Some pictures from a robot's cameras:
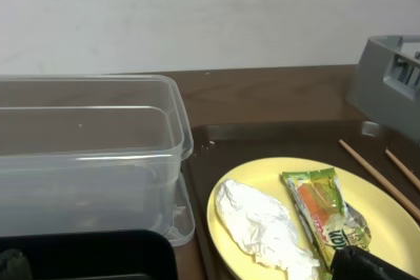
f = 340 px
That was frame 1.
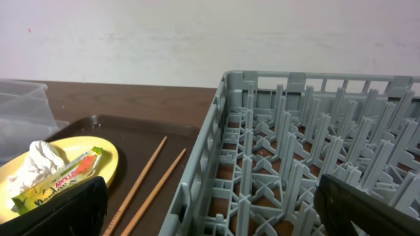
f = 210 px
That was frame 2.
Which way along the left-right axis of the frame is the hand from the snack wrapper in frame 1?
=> left
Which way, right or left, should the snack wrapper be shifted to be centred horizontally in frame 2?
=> right
